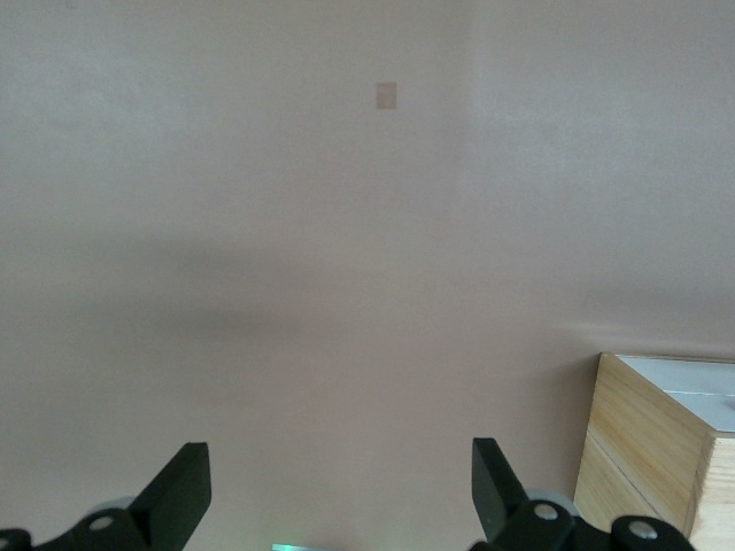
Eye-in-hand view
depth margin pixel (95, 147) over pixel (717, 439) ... 149 millimeters.
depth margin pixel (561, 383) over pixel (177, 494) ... 471 millimeters.
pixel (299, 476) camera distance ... 637 millimeters.
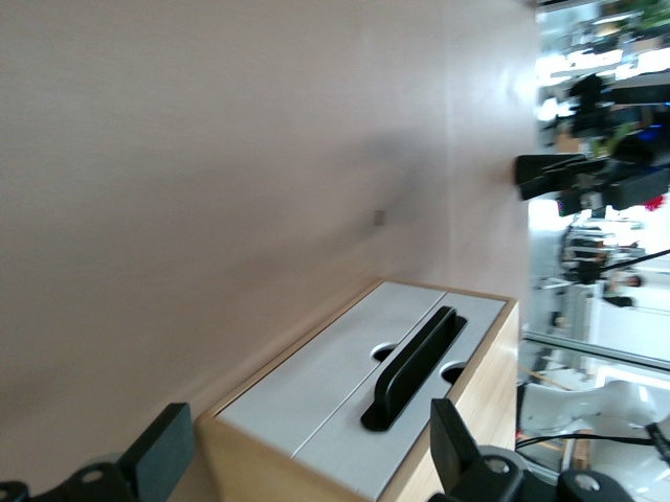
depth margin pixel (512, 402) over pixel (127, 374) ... 211 millimeters.
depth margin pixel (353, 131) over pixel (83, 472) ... 443 millimeters.
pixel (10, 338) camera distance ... 264 millimeters.
